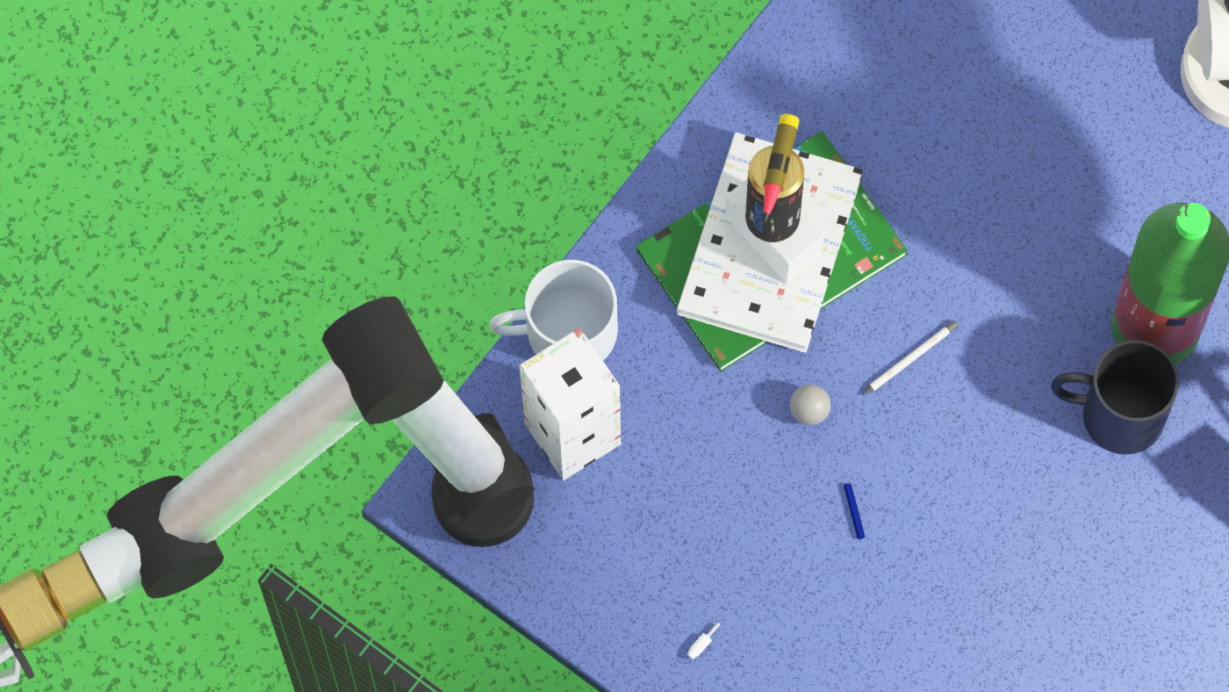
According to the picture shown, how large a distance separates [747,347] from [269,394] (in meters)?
1.06

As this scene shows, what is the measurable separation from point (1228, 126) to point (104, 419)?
59.04 inches

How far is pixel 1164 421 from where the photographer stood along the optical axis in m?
4.19

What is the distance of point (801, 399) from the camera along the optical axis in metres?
4.23

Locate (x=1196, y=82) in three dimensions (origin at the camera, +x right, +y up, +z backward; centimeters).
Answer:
(57.8, 26.1, -432.8)

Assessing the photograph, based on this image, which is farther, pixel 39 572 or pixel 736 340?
pixel 736 340

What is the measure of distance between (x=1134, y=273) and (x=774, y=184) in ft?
1.15

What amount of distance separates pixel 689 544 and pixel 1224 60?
0.70 meters

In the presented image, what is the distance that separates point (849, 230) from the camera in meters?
4.30

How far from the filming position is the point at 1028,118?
4355 millimetres

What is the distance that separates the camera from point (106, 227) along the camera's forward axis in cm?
524.0

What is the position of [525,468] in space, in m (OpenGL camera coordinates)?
(-0.086, -0.118, -4.211)

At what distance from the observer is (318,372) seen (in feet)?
12.20

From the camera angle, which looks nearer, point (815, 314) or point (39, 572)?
point (39, 572)

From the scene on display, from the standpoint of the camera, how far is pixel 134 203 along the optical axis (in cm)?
524.9

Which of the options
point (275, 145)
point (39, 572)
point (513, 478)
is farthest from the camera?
point (275, 145)

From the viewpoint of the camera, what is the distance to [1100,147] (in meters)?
4.34
